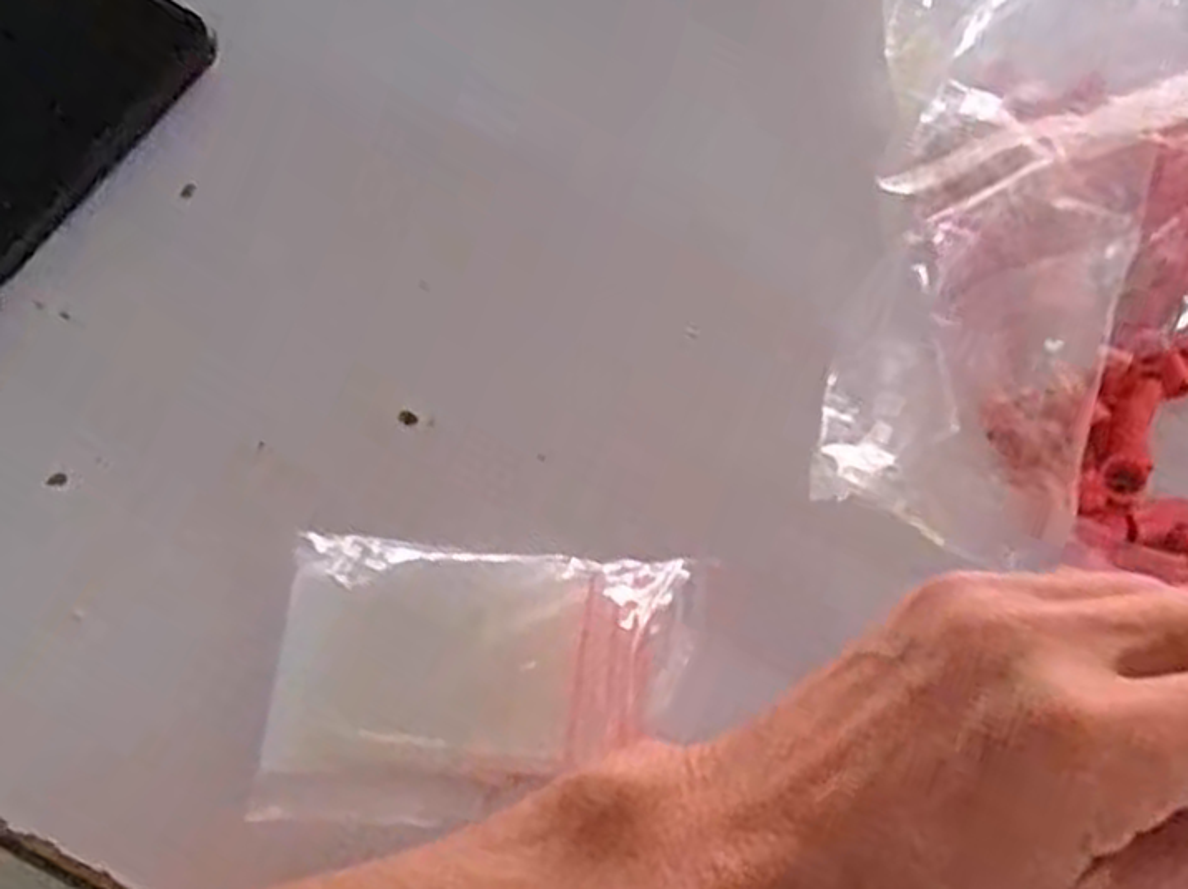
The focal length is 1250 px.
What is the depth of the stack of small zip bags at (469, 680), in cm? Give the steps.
Edge pixels: (272, 680), (680, 680)
Physical size ≈ 10.4 cm
Size in the image = 680 − 272 = 408 px
Distance = focal length × physical size ÷ size in the image = 1250 × 10.4 ÷ 408 = 31.9 cm
